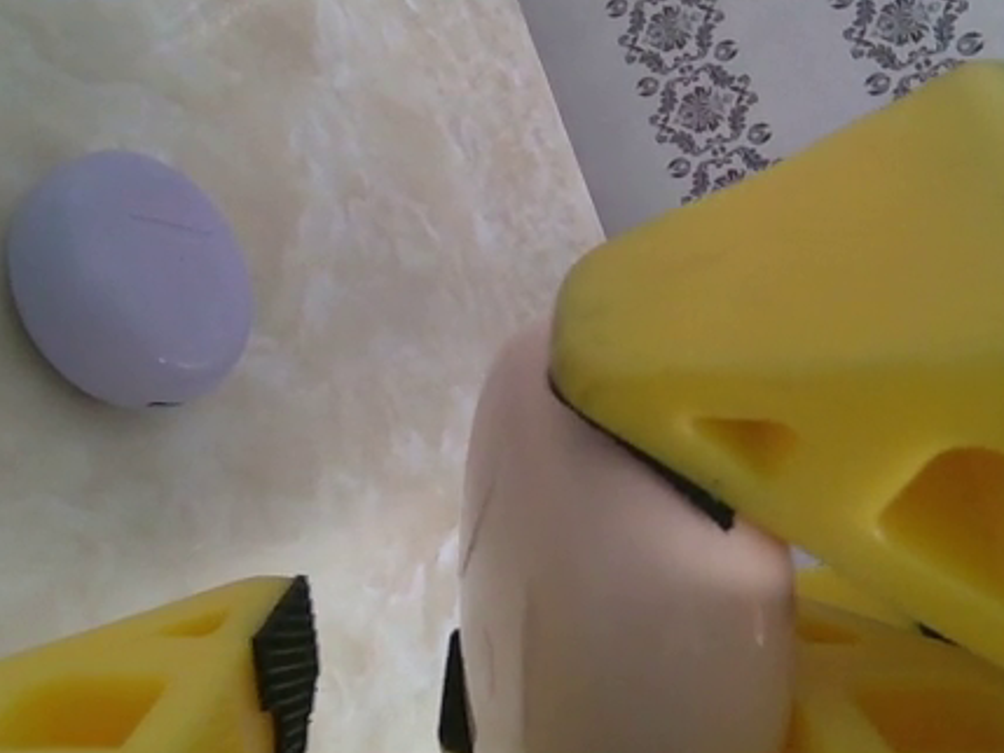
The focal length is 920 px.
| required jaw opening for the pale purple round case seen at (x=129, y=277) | 5 centimeters |
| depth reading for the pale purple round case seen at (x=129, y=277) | 16 centimeters |
